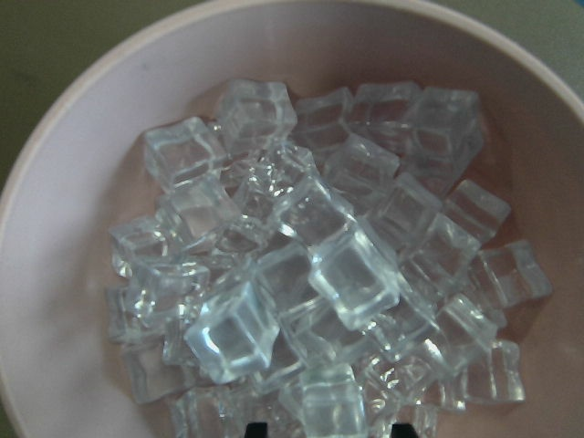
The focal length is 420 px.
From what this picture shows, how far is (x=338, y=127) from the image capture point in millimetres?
163

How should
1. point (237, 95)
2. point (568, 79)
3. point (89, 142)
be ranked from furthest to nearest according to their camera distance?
point (568, 79) > point (237, 95) > point (89, 142)

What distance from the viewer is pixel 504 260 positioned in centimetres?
16.4

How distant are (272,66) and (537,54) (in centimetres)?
13.5

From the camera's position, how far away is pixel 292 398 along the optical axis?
165 mm

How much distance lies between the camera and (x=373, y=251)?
0.479ft

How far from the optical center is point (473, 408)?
0.178 meters

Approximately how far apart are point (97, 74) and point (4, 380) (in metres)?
0.099

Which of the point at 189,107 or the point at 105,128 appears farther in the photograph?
the point at 189,107

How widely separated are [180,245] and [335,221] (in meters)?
0.062

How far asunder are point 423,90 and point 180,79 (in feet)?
0.272

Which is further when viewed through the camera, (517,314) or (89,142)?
(517,314)

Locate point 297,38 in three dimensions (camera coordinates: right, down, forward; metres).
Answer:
(0.001, -0.055, 0.131)

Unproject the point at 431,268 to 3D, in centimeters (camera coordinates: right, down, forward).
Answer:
(5.3, 2.0, 16.2)

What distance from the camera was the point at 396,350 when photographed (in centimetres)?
16.4

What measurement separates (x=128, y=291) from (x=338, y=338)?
8.5 cm

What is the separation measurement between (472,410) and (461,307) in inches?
1.99

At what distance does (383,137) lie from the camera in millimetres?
158

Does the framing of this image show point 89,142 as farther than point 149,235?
No

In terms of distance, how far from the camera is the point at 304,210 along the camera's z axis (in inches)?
6.18

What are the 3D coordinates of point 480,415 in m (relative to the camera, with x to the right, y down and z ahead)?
(0.078, 0.082, 0.175)

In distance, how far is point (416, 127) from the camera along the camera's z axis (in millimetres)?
151

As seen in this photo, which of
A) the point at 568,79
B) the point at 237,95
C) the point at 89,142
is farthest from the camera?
the point at 568,79
